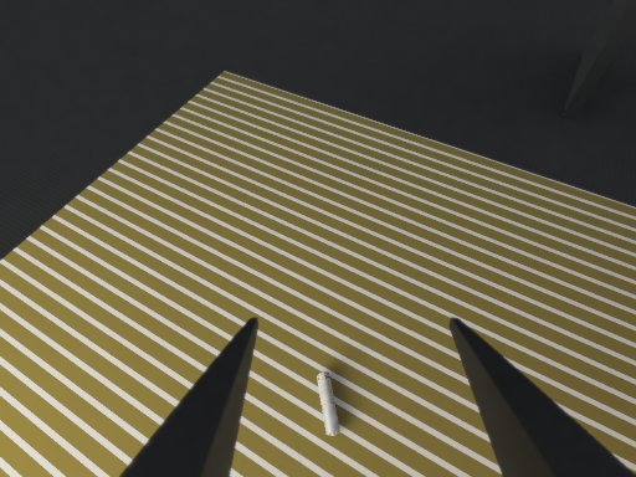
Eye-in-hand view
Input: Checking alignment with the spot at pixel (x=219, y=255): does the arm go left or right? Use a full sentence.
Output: To reach the spot at pixel (x=219, y=255), the hand has to go left.
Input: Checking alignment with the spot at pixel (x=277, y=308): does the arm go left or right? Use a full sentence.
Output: To reach the spot at pixel (x=277, y=308), the hand has to go left.
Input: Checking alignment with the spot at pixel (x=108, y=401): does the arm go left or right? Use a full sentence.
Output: To reach the spot at pixel (x=108, y=401), the hand has to go left.
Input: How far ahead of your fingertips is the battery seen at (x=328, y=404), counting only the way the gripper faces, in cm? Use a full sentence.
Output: Ignoring sideways offset, the battery seen at (x=328, y=404) is ahead of the fingertips along the gripper's pointing direction by 9.8 centimetres.
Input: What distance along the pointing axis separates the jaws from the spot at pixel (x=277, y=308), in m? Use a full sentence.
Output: The fingertips would draw even with the spot at pixel (x=277, y=308) after a forward move of 0.176 metres.
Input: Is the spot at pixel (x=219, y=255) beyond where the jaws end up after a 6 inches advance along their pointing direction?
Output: yes
